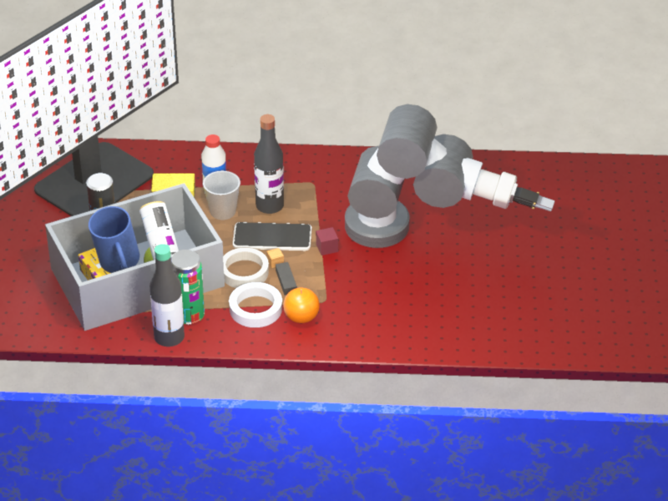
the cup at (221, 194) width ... 0.06 metres
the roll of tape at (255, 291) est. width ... 0.10 metres
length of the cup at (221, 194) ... 0.10 metres
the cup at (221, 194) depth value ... 3.97 metres
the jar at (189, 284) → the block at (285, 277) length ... 0.24 metres
